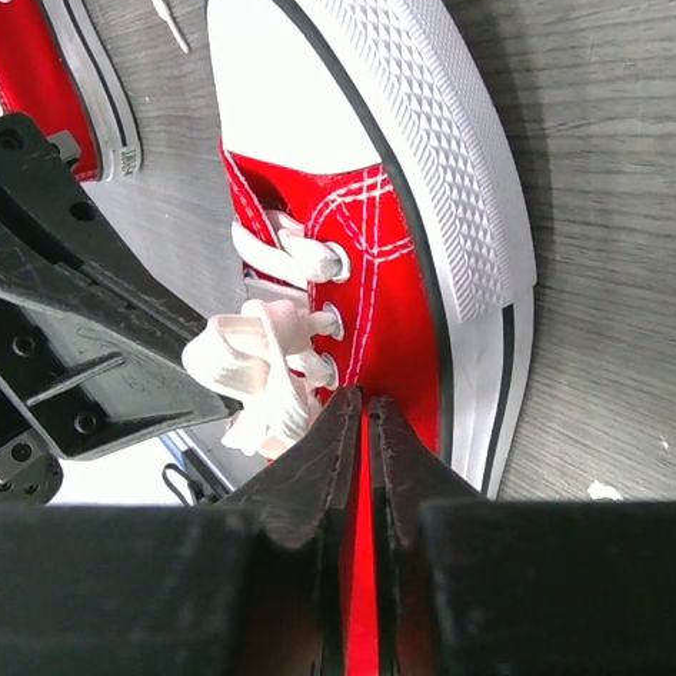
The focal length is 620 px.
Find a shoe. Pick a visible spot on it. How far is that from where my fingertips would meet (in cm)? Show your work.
Where the fingertips would meet: pixel (362, 405), depth ≈ 14.9 cm
Shoe: pixel (49, 69), depth ≈ 34.7 cm
Ahead = object depth - fingertip depth = 34.7 - 14.9 = 19.8 cm
Right of the fingertips ≈ -18.2 cm
Down from the fingertips ≈ -16.7 cm
Straight-line distance = √(ahead² + right² + down²) = √(19.8² + (-18.2)² + (-16.7)²) = 31.7 cm
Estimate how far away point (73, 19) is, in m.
0.358
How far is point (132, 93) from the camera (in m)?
0.355
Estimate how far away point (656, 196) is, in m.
0.117
